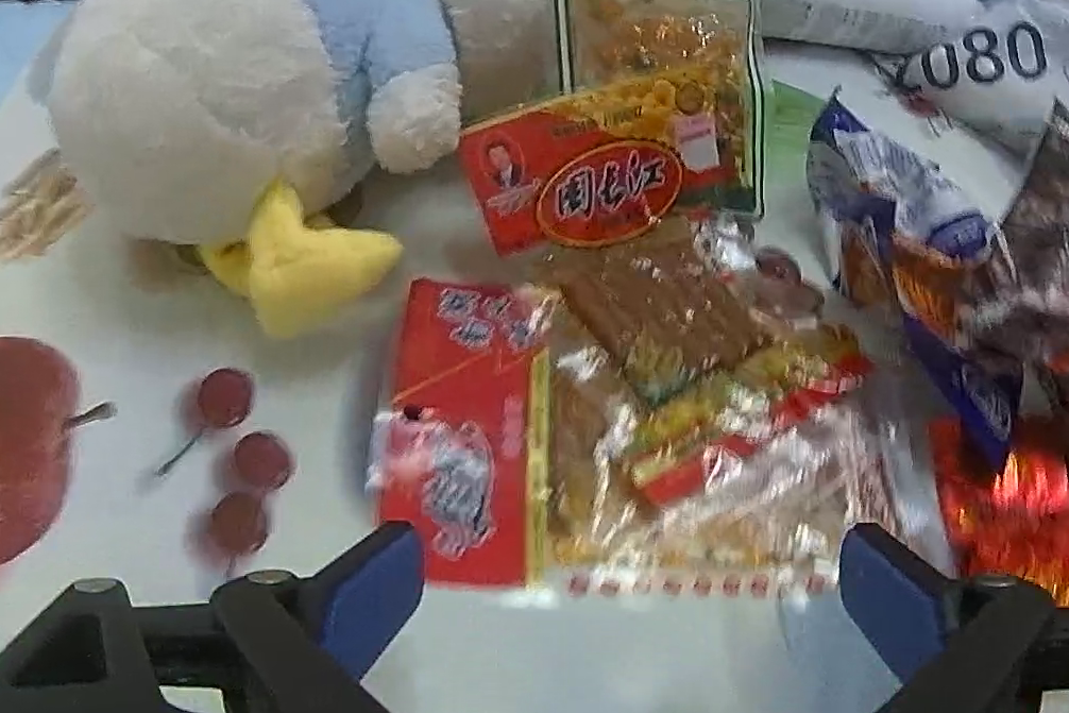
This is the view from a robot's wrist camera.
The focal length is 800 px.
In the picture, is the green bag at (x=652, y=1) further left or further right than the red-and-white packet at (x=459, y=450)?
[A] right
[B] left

[A] right

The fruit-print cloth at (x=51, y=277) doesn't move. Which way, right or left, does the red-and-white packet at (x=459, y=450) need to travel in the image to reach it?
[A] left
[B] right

[A] left

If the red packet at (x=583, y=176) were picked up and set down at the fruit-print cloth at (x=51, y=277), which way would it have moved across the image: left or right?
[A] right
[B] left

[B] left

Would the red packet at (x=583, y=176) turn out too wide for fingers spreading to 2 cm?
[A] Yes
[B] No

[A] Yes

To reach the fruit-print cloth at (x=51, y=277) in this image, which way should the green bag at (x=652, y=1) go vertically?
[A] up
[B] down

[B] down

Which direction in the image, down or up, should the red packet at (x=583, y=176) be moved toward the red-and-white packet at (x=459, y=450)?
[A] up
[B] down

[B] down

